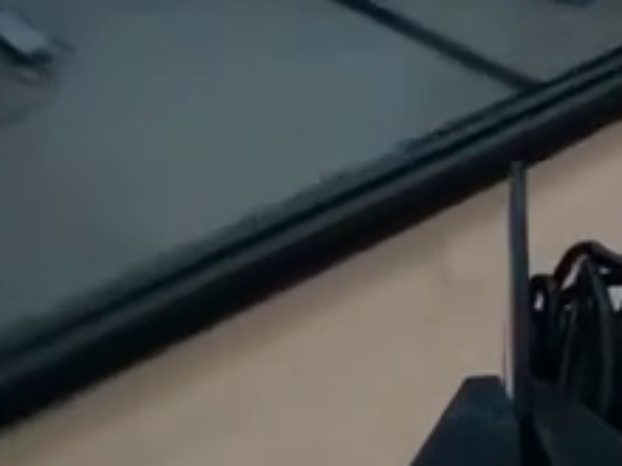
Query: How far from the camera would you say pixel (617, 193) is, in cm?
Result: It's roughly 37.0 centimeters from the lens.
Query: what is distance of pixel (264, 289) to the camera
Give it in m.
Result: 0.334 meters from the camera.
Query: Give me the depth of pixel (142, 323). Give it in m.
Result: Roughly 0.312 meters from the viewpoint.
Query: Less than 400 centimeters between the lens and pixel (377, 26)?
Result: Yes
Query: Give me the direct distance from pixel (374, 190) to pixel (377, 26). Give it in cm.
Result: Estimated: 213.5 centimeters.
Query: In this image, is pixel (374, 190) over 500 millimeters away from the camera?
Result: No
